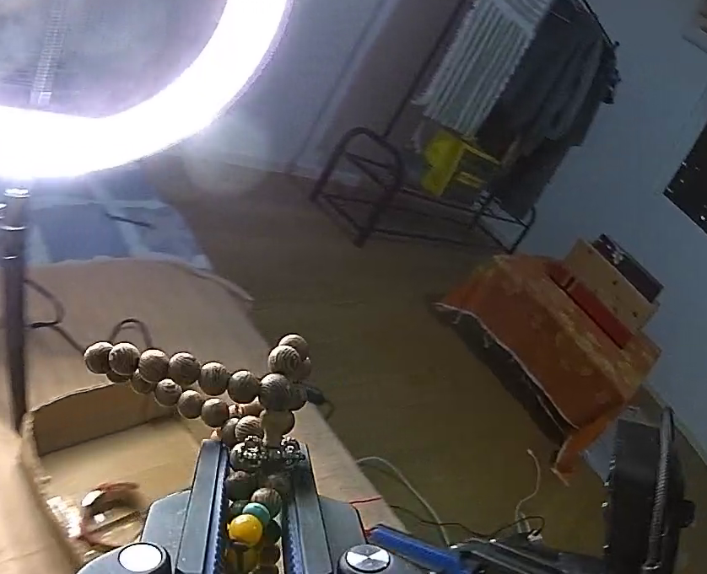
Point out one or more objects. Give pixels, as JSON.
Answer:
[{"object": "wooden bead string", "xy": [215, 380]}]

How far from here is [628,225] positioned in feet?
9.497

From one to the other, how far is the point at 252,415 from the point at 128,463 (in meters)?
0.339

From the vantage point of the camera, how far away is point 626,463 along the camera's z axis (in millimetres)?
149

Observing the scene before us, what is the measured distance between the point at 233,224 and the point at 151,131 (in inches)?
52.61

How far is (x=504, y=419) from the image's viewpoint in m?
1.538

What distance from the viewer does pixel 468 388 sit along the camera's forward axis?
156.9cm

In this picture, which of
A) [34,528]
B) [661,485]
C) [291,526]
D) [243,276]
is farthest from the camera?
[243,276]

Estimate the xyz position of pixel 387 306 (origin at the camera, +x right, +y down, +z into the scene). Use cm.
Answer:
(11.3, 6.2, 171.6)

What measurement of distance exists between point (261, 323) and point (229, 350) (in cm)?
68.4

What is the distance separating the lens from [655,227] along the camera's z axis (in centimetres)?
281.1

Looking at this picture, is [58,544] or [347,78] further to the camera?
[347,78]

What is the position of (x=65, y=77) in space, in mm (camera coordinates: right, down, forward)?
(-169, -134, 265)

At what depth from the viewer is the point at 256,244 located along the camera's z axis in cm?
159.9

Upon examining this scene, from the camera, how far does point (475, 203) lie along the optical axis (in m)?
2.538

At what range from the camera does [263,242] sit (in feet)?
5.358

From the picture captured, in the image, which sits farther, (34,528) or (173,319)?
(173,319)

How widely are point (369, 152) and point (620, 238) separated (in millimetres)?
1731
